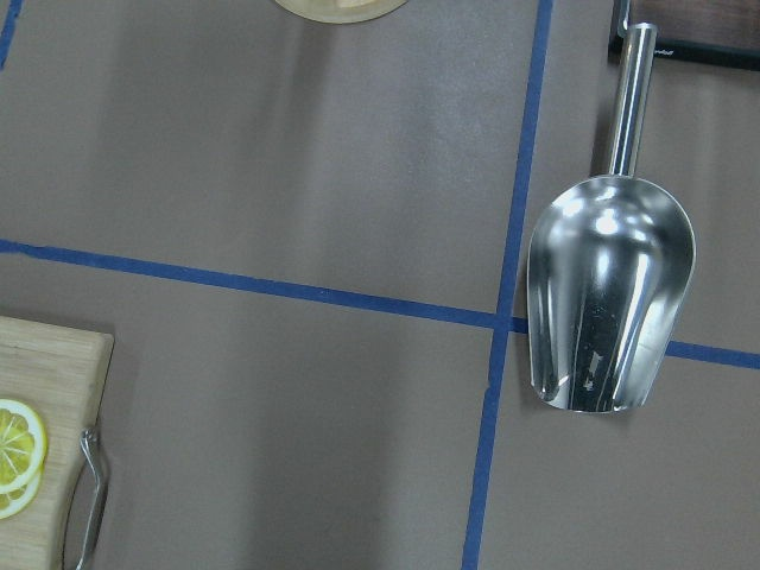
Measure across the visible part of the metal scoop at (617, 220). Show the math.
Real size ≈ 8.7 cm
Edge pixels: (555, 199), (695, 248)
Size in pixels = √((695 - 555)² + (248 - 199)²) = 148 px
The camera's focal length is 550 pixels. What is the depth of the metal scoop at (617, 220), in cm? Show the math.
Depth = focal length · real size / size in pixels = 550 · 8.7 / 148 = 32.3 cm
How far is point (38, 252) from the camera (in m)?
0.392
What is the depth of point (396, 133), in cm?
39.0
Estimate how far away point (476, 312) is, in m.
0.369
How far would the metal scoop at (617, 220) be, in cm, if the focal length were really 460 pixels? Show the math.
Depth = focal length · real size / size in pixels = 460 · 8.7 / 148 = 27.0 cm
